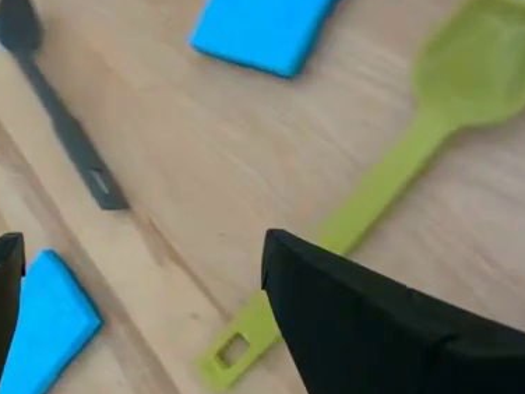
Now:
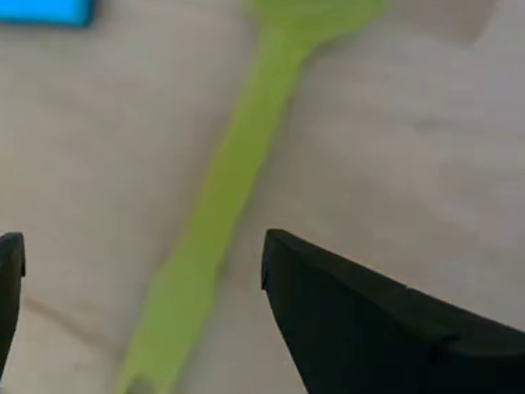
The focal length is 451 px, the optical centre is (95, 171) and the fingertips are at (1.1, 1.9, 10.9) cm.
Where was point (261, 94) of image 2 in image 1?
[404, 151]
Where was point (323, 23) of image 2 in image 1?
[465, 110]
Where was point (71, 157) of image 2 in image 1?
[247, 166]
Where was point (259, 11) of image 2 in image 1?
[420, 93]
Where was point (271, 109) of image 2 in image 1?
[408, 164]
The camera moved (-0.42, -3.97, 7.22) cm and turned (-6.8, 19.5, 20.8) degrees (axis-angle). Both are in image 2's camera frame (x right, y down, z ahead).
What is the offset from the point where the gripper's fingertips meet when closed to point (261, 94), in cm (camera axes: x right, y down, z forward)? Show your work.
In image 1: (404, 151)
Lens distortion: small
Corrected for the turn = (404, 151) rotated by (6.8, -19.5, -20.8) degrees = (191, 34)
Disparity in x = 191 - 261 = -70 px
Pixels from centre = 191 - 95 = 96 px
Depth = (focal length * move right - pixels from centre * move ahead) / disparity = (451 * (-0.42) - 96 * 7.22) / (-70) = (-189.42 - 693.12) / (-70) = -882.54 / (-70) = 12.6 cm
Right of the camera = (x - centre x) * depth / focal length = (261 - 95) * 12.6 / 451 = 4.6 cm
Down from the camera = (y - centre y) * depth / focal length = (94 - 171) * 12.6 / 451 = -2.2 cm
From the fingertips = (right, down, depth) - fingertips = (4.6, -2.2, 12.6) - (1.1, 1.9, 10.9) = (3.5, -4.1, 1.7) cm
Would closing now pinch that exact spot? no
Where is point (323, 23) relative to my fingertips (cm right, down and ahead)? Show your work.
In image 1: (465, 110)
Lens distortion: small
Corrected for the turn = (465, 110) rotated by (6.8, -19.5, -20.8) degrees = (223, -15)
Disparity in x = 223 - 323 = -100 px
Pixels from centre = 223 - 95 = 128 px
Depth = (focal length * move right - pixels from centre * move ahead) / disparity = (451 * (-0.42) - 128 * 7.22) / (-100) = (-189.42 - 924.16) / (-100) = -1113.58 / (-100) = 11.1 cm
Right of the camera = (x - centre x) * depth / focal length = (323 - 95) * 11.1 / 451 = 5.6 cm
Down from the camera = (y - centre y) * depth / focal length = (23 - 171) * 11.1 / 451 = -3.6 cm
From the fingertips = (right, down, depth) - fingertips = (5.6, -3.6, 11.1) - (1.1, 1.9, 10.9) = (4.5, -5.5, 0.2) cm
Would closing now pinch that exact spot? no
